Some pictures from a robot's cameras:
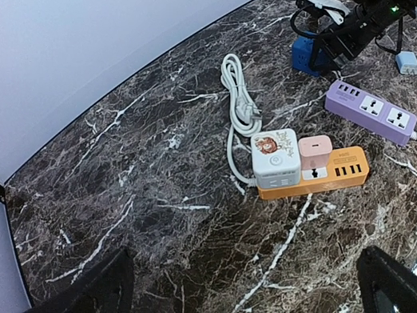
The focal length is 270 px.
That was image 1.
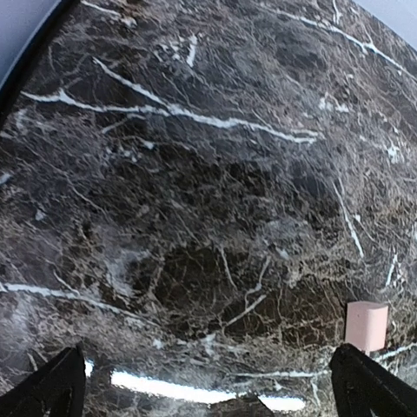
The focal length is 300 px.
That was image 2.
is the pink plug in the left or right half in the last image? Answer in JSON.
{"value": "right"}
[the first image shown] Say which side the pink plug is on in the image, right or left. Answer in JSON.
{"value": "right"}
